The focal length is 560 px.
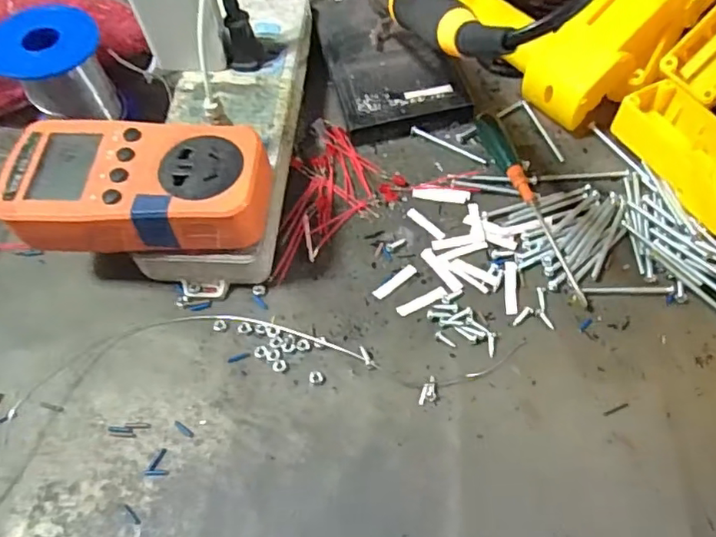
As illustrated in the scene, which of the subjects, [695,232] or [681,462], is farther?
[695,232]

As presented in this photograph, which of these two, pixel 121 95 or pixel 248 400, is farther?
pixel 121 95

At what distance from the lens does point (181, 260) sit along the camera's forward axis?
1.034ft

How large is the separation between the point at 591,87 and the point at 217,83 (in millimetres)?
237

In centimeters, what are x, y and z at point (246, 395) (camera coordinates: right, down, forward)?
(-5.8, 6.8, 29.9)

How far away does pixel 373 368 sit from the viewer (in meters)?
0.300

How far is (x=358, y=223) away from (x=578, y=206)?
0.450 feet

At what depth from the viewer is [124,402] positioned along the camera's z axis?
0.300 metres

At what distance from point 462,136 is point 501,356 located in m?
0.160

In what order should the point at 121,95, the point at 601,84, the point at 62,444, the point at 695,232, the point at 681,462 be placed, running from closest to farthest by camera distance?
the point at 681,462 < the point at 62,444 < the point at 695,232 < the point at 601,84 < the point at 121,95

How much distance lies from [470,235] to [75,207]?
0.693 ft

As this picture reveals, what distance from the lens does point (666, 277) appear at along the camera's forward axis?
12.41 inches

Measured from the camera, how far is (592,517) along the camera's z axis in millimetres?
251

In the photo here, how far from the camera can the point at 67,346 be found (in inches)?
12.51

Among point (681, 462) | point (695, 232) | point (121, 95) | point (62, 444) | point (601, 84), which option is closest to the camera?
point (681, 462)

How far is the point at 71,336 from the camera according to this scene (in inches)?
12.62

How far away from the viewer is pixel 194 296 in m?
0.331

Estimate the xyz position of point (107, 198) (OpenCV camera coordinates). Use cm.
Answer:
(-12.1, -3.3, 28.6)

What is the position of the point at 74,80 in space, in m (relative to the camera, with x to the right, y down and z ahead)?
(-0.175, -0.116, 0.376)

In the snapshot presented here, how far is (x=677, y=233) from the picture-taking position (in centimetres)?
32.5

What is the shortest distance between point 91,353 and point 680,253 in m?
0.340

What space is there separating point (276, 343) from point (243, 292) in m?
0.041

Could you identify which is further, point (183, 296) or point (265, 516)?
point (183, 296)
